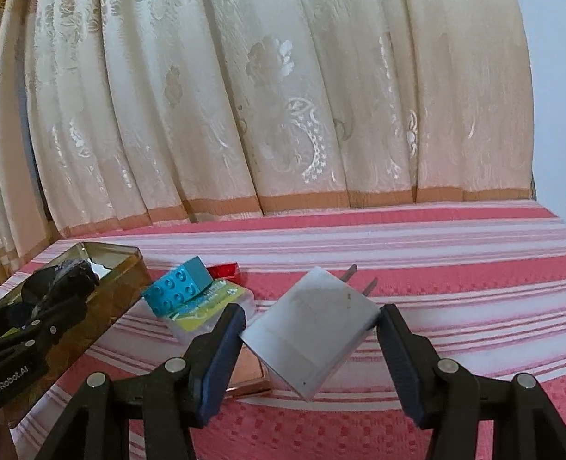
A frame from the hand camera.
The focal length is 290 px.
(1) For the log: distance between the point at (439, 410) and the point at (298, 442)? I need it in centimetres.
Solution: 12.2cm
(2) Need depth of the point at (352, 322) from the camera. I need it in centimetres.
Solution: 10.2cm
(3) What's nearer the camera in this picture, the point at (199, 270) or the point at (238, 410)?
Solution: the point at (238, 410)
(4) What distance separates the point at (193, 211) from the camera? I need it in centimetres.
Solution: 54.9cm
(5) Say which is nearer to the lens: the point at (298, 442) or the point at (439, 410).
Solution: the point at (439, 410)
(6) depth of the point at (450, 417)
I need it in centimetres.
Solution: 4.7cm
